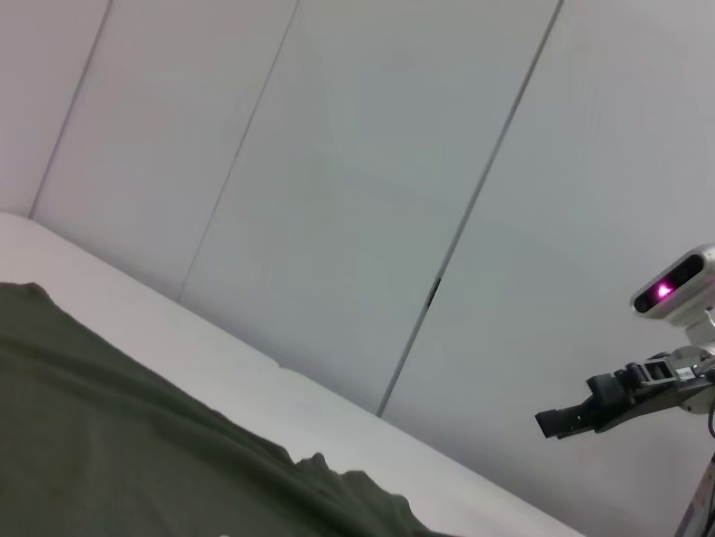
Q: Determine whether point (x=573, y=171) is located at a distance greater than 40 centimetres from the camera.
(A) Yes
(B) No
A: A
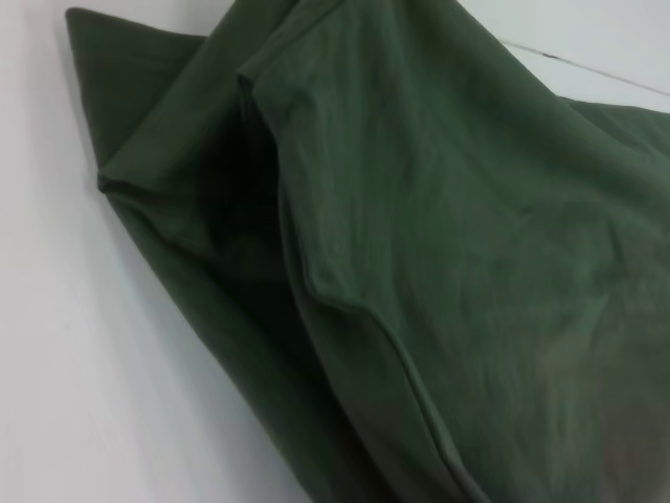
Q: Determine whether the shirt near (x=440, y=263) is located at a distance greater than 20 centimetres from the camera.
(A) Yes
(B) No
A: A
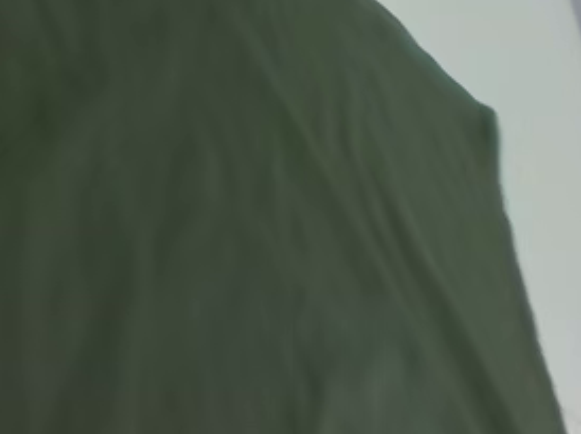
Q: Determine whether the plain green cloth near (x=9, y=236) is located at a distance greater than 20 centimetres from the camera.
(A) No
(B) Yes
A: B
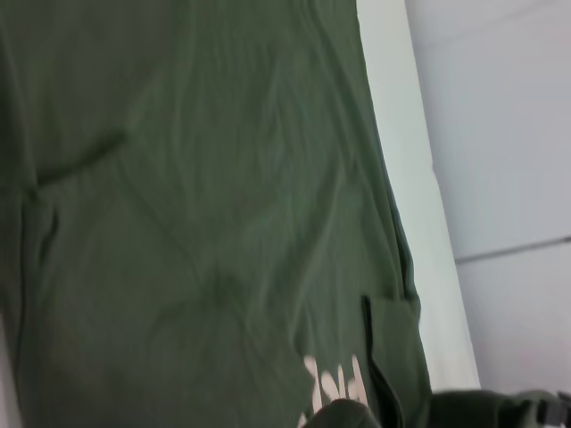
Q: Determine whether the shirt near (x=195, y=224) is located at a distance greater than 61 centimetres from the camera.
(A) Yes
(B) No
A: B
